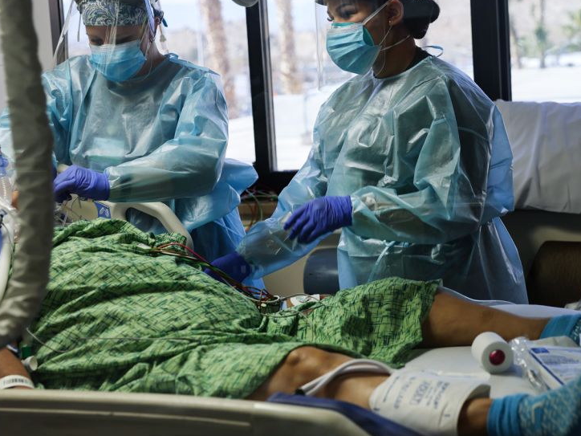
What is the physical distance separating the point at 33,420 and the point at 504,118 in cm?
214

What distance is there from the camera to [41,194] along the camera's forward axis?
0.86m

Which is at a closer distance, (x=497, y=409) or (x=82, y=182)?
(x=497, y=409)

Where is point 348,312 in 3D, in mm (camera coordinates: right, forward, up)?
(128, 2047, -208)

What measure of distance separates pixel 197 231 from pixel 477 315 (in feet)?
3.67

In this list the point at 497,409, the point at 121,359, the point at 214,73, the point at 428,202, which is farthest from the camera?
the point at 214,73

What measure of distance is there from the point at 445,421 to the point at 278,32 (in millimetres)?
1924

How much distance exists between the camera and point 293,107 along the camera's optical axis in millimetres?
3084

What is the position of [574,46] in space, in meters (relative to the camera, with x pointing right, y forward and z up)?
(1.00, 3.21, 0.60)

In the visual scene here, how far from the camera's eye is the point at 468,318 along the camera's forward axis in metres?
2.00

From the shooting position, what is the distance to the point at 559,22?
3.20 metres

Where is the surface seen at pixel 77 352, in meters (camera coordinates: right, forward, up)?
(-0.43, 1.91, -0.27)

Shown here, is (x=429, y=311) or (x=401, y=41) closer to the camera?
(x=429, y=311)

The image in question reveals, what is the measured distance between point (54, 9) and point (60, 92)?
411mm

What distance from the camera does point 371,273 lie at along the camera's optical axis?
2.61 m

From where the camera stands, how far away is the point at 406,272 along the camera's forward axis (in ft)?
8.40

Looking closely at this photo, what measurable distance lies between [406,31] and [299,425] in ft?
4.99

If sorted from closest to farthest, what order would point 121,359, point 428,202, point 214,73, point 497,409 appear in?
point 497,409, point 121,359, point 428,202, point 214,73

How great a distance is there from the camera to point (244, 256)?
257 cm

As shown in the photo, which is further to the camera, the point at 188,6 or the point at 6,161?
the point at 188,6

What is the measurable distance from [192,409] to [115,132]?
4.98 feet

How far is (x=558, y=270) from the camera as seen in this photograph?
10.0ft

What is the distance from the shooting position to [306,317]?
215cm
